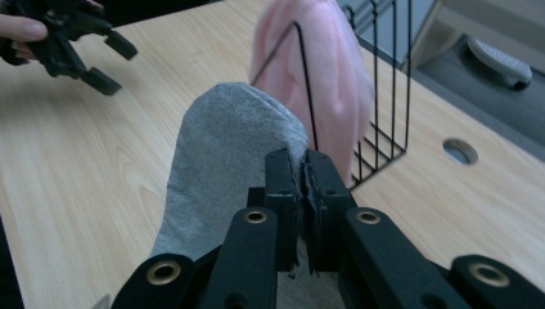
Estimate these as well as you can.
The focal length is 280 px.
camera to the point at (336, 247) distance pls ~0.077 meters
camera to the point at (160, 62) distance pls ~0.467 meters
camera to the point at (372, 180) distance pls ~0.354 meters
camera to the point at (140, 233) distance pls ~0.290 meters
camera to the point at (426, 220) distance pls ~0.326 meters
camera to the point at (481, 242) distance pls ~0.315 meters
